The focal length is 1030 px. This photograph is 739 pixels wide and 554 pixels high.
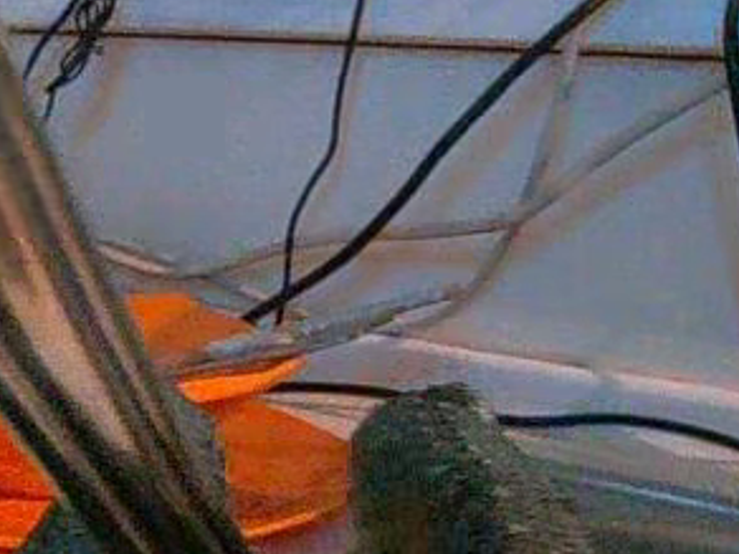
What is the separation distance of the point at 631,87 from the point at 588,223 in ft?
0.218

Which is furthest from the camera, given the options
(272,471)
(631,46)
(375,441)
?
(631,46)

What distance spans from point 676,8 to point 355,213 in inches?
7.06

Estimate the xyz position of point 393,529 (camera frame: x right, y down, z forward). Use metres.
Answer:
(0.002, 0.021, 0.082)

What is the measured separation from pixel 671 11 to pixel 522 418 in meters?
0.206

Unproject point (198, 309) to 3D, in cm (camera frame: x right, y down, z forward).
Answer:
(-8.0, 1.6, 46.3)

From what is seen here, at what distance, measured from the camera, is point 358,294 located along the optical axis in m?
0.554

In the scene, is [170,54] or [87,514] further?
[170,54]

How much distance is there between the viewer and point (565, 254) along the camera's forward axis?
0.524 metres

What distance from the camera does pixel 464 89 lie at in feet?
1.736

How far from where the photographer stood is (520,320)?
539mm

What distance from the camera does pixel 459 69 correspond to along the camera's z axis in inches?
20.89

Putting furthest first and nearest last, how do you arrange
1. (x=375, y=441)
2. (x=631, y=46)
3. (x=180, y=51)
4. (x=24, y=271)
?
(x=180, y=51)
(x=631, y=46)
(x=375, y=441)
(x=24, y=271)

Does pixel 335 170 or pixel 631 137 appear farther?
pixel 335 170

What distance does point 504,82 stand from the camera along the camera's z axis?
0.470 meters

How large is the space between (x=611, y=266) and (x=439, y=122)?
112 millimetres

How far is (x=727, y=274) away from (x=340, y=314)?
19.2 cm

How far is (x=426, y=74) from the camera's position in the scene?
0.536m

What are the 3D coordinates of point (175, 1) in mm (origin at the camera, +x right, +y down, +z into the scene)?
(-111, -156, 578)

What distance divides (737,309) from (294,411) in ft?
0.715

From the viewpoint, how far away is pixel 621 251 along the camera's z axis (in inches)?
20.28

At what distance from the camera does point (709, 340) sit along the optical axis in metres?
0.513
